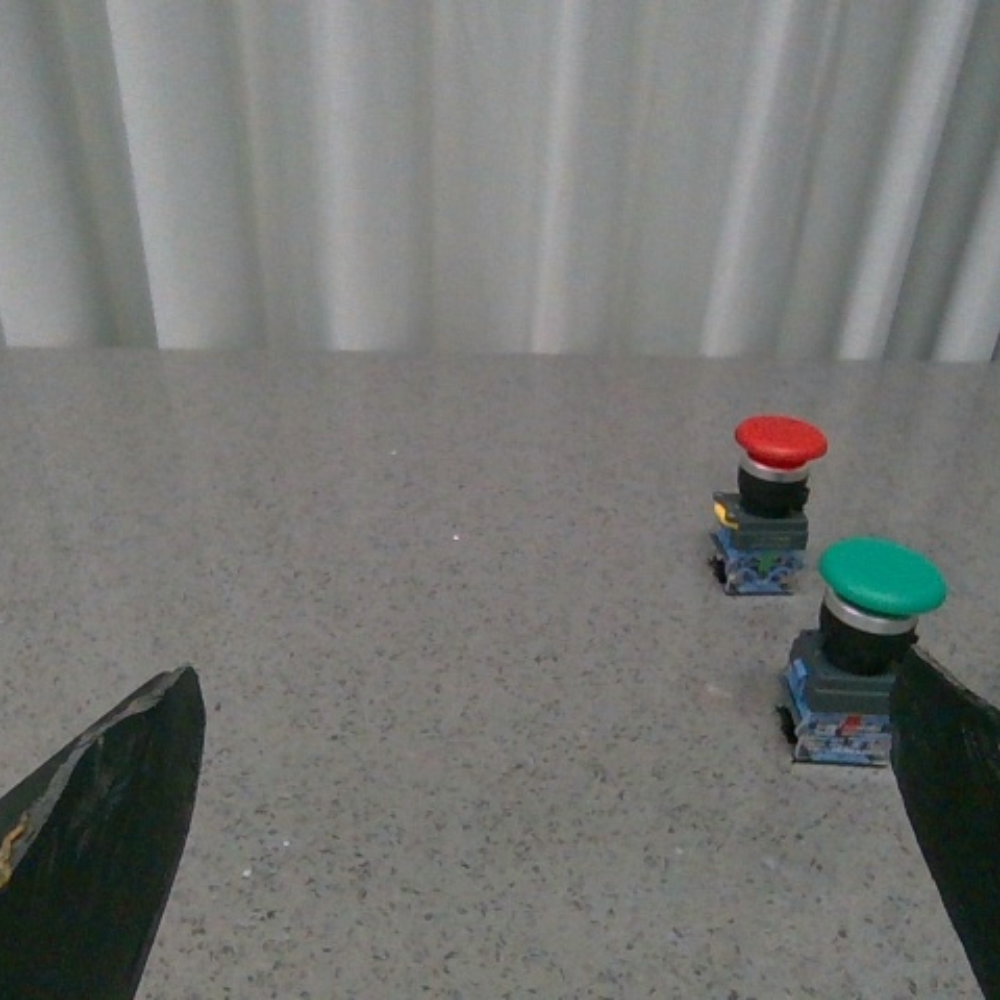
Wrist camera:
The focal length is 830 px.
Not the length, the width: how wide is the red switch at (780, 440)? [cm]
around 3.7 centimetres
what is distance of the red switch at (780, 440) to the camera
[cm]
around 35.3 centimetres
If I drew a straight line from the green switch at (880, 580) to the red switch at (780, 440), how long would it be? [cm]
around 10.2 centimetres
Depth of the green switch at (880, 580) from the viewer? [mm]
around 265 millimetres
